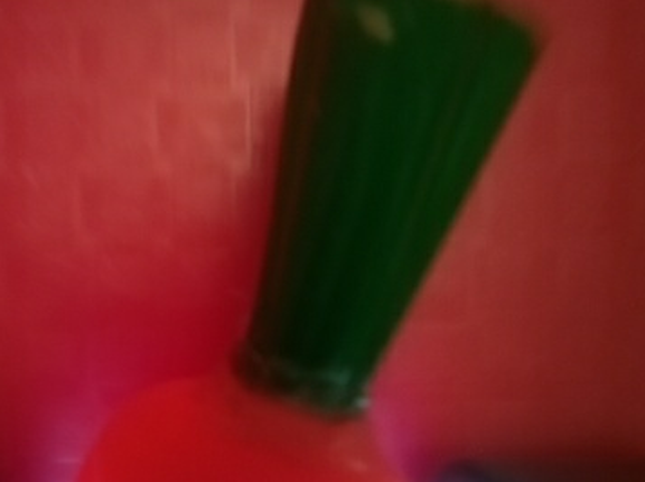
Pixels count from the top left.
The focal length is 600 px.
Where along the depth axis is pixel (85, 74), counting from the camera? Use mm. It's about 78 mm away.
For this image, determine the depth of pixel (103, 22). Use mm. Roughly 78 mm from the viewpoint.
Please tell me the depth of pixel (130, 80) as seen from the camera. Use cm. Its depth is about 7.9 cm.
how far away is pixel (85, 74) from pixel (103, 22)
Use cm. 0.7 cm
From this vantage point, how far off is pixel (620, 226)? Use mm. That's 96 mm.
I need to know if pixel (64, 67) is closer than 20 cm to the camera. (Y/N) Y
